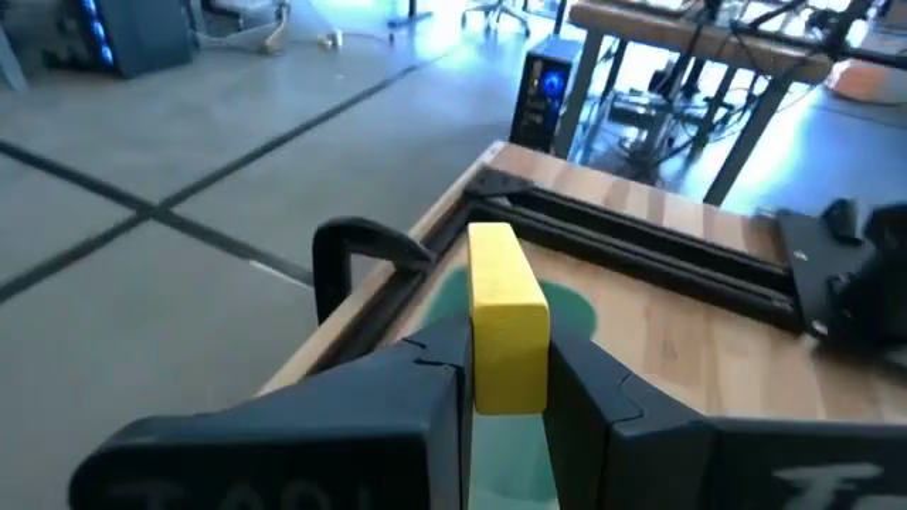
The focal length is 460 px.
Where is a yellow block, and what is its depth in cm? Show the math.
Pixel: (508, 305)
Endpoints: (472, 319), (549, 316)
Size in the image = √((549 - 472)² + (319 - 316)²) = 77 px
Real size ≈ 1.5 cm
Depth = focal length × real size / size in the image = 460 × 1.5 / 77 = 9.0 cm
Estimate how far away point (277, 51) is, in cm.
303.8
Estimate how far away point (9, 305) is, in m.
1.254
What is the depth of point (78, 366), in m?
1.140
